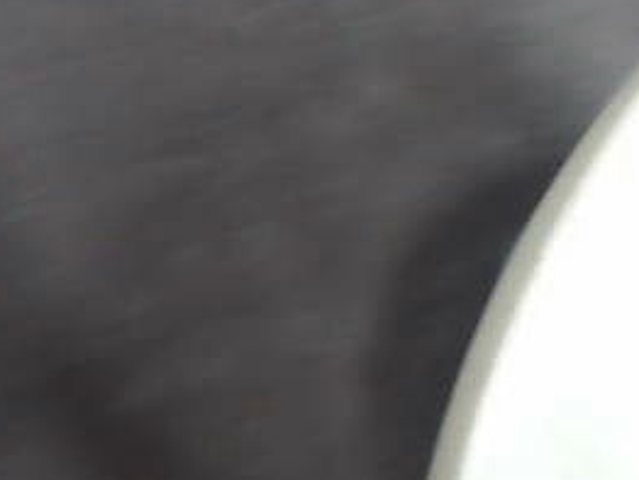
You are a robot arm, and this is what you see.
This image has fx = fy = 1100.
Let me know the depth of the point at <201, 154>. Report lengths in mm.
335 millimeters
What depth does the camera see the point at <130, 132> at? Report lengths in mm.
331 millimeters
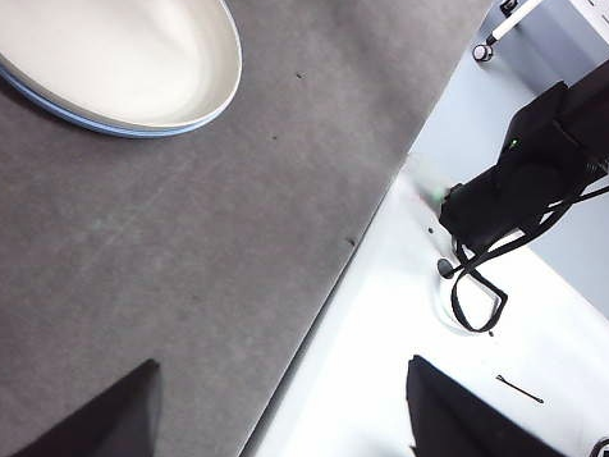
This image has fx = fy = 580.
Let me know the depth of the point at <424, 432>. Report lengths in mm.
108 millimeters
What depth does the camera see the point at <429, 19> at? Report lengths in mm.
684 millimeters
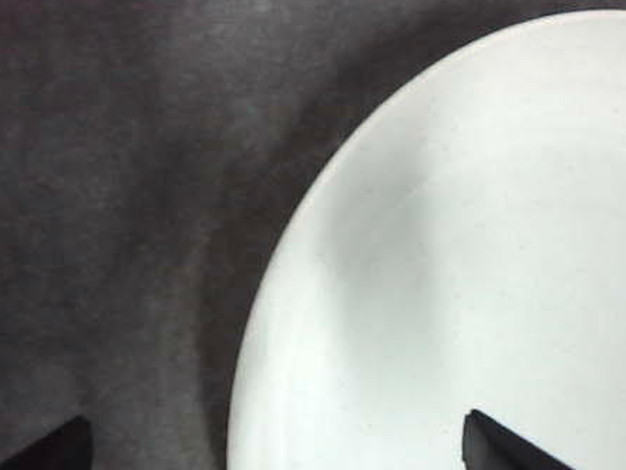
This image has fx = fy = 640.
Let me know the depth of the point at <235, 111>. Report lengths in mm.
157 millimeters
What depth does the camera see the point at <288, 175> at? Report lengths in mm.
161 millimeters
